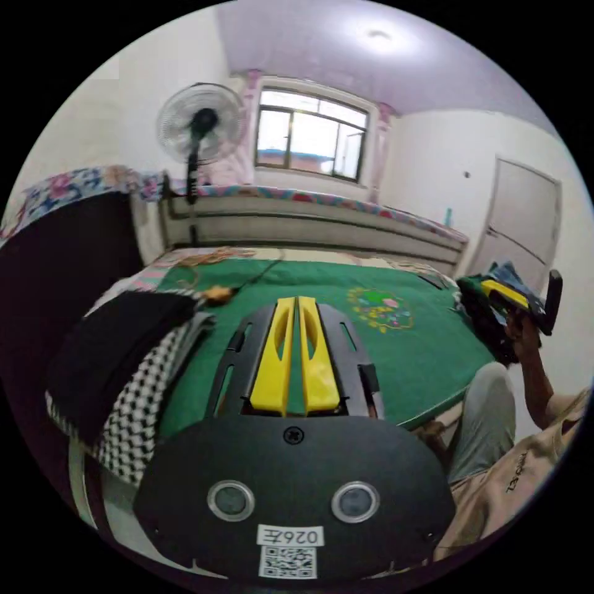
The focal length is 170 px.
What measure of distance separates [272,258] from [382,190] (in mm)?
3229

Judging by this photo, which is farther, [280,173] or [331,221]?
[280,173]

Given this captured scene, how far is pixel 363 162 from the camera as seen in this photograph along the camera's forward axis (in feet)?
8.00

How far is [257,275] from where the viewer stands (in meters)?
0.63

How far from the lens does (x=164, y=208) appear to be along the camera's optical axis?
89.9cm

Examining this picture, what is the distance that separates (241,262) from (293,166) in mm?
2656

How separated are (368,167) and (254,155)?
6.591 feet

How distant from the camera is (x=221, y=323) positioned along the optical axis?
42.3 cm

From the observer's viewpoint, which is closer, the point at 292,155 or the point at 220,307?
the point at 220,307

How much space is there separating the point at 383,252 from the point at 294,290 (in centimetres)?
130.1

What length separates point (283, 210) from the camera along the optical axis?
1.14 metres

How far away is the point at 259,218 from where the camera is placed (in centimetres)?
113.9

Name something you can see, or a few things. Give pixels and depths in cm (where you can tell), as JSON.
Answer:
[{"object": "green worktop", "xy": [408, 365], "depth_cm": 37.2}, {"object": "checkered garment", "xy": [145, 402]}]

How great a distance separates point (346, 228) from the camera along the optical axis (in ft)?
4.30

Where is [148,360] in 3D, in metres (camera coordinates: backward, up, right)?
(-0.206, -0.093, -0.244)

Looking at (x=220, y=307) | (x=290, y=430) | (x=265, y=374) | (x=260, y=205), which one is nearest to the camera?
(x=290, y=430)

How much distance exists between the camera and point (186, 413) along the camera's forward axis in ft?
0.76

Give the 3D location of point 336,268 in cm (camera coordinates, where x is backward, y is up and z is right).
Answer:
(-74.7, 14.6, 15.8)
